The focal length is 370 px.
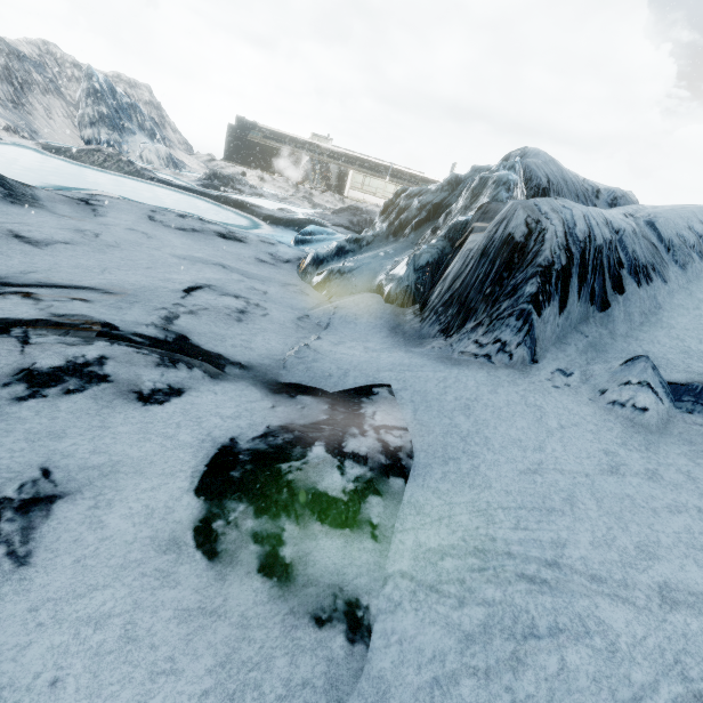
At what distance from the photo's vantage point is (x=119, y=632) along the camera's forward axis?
2.08m

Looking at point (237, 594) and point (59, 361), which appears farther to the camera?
point (59, 361)

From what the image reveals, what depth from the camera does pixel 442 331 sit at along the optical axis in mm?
6367

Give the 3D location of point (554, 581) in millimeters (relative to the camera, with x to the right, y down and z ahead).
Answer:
(1382, 1568, 2503)

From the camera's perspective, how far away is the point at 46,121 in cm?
2454

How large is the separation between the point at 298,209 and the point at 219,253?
63.3 ft

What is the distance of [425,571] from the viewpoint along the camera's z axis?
2664mm

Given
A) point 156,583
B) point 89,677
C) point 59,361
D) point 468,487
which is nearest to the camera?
point 89,677

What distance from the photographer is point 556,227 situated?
5.48 m

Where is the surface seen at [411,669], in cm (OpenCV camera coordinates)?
(35, 186, 215)

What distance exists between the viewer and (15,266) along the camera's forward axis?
6323 millimetres

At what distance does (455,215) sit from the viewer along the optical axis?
8652 mm

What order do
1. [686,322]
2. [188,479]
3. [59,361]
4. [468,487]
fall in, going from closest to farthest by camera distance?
[188,479], [468,487], [59,361], [686,322]

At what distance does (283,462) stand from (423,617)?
1576 millimetres

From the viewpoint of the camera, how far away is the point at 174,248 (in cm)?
983

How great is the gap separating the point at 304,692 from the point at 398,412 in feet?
8.60

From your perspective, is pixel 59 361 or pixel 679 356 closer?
pixel 59 361

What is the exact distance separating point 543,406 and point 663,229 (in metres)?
5.33

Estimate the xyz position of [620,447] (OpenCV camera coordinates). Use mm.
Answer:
(2669, 955, 3639)

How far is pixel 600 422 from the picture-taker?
3.96 meters

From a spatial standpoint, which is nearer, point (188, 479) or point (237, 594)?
point (237, 594)

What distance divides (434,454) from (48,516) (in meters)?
3.12

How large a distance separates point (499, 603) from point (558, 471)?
150 cm
